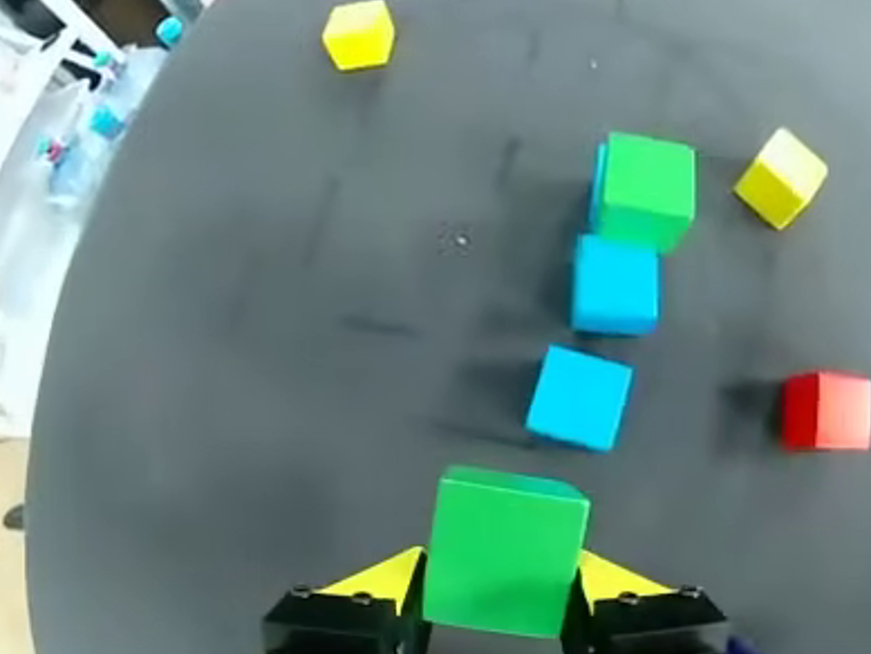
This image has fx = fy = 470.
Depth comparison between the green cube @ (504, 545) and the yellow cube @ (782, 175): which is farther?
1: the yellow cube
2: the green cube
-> 1: the yellow cube
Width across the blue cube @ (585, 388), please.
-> 3.1 centimeters.
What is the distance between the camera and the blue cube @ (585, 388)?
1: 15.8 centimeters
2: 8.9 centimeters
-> 1: 15.8 centimeters
